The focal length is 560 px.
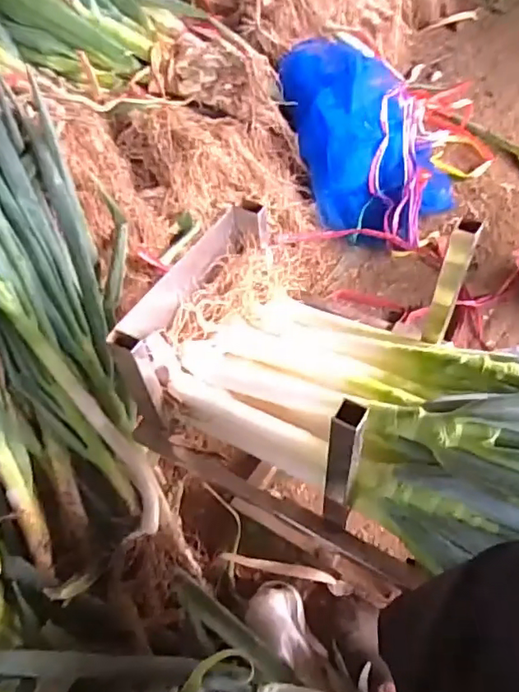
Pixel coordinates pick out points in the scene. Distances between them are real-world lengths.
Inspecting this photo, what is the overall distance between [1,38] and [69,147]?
0.314 m

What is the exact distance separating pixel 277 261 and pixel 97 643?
743 millimetres

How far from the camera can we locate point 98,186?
0.978 m

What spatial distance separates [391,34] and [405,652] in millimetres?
1333

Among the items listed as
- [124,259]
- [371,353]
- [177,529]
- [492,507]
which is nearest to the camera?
[492,507]

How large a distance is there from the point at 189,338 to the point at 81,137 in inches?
18.53

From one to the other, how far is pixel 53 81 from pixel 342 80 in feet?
1.821

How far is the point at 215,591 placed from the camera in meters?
0.757

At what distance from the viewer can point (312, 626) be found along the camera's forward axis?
0.742 meters

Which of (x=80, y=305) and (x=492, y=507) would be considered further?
(x=80, y=305)

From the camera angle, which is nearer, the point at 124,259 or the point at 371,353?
the point at 371,353

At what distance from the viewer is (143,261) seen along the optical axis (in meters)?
1.028

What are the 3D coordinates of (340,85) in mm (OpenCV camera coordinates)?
(164, -516, 1157)

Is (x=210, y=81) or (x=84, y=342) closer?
(x=84, y=342)

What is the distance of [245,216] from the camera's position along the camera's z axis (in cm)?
77.3

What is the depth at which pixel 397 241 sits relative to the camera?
3.698 ft

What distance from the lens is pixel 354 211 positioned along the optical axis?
3.890 ft

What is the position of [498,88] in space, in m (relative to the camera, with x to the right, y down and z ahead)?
(0.595, -0.634, 1.428)

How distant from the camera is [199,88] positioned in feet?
3.698

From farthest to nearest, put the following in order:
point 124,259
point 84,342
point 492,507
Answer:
point 124,259 > point 84,342 > point 492,507

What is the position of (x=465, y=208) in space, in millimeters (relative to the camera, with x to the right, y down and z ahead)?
(433, -285, 1190)

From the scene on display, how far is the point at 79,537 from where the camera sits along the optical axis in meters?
0.801

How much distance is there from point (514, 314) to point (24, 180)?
877 millimetres
